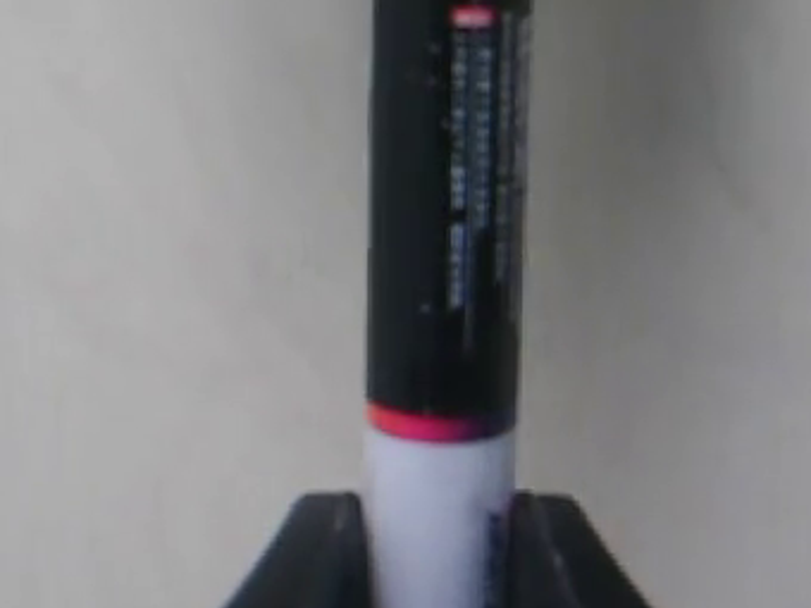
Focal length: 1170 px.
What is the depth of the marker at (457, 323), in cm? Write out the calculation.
Actual span ≈ 1.3 cm
Opposite edges: (368, 322), (519, 325)
Span in pixels = √((519 - 368)² + (325 - 322)²) = 151 px
Depth = focal length × actual span / span in pixels = 1170 × 1.3 / 151 = 10.1 cm
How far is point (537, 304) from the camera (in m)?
0.153
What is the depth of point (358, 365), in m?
0.163
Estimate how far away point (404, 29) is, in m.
0.094
